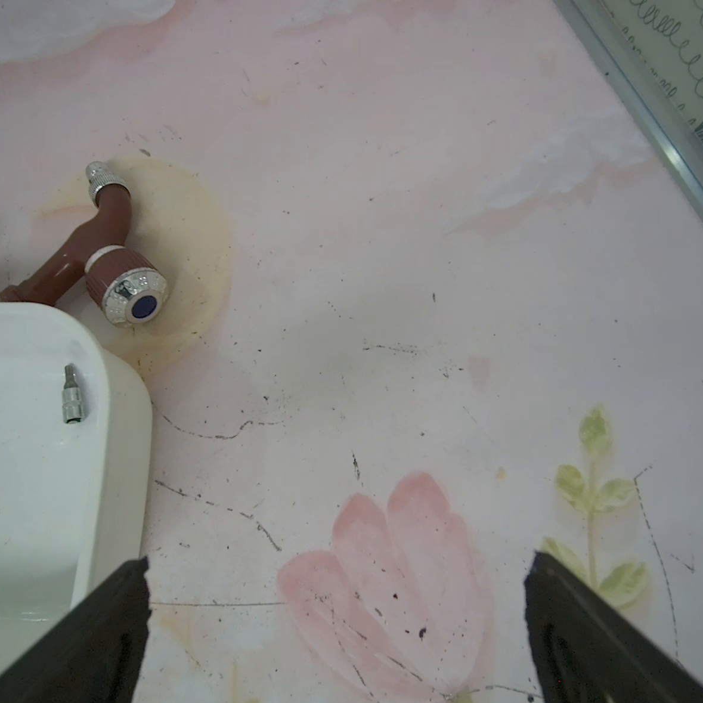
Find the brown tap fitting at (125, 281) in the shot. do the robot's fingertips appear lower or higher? Lower.
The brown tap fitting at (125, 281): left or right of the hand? Left.
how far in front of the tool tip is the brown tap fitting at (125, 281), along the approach 5.8 inches.
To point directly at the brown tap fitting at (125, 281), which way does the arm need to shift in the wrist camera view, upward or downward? Up.
